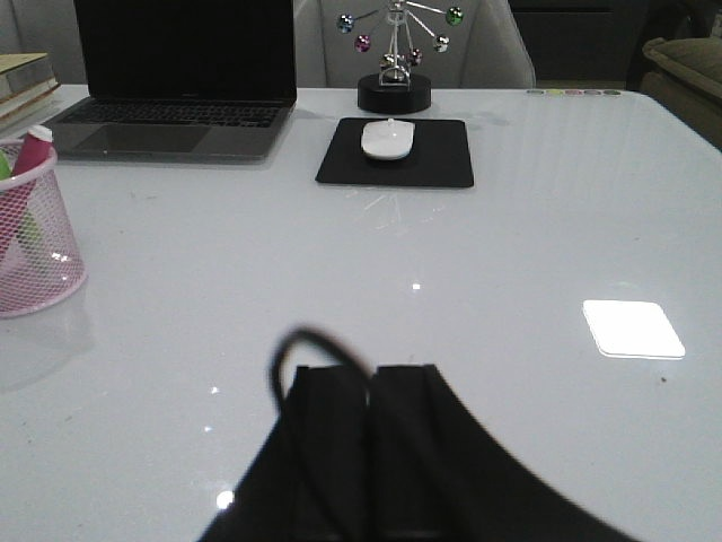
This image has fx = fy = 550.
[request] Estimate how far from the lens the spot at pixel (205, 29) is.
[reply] 75.5 cm
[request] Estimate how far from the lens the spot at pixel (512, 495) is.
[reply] 7.3 cm
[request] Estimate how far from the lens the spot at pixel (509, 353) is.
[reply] 35.2 cm
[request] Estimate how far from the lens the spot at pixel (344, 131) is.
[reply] 69.7 cm
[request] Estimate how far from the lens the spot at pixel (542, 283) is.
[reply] 41.8 cm
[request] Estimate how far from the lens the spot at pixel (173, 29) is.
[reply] 75.9 cm
